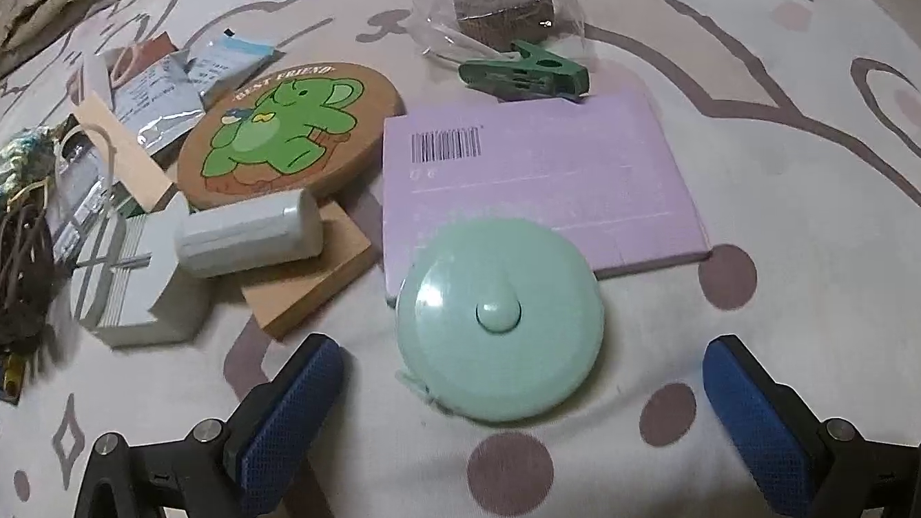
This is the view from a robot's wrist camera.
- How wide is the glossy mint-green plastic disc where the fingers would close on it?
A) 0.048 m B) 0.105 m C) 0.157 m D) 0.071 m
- A
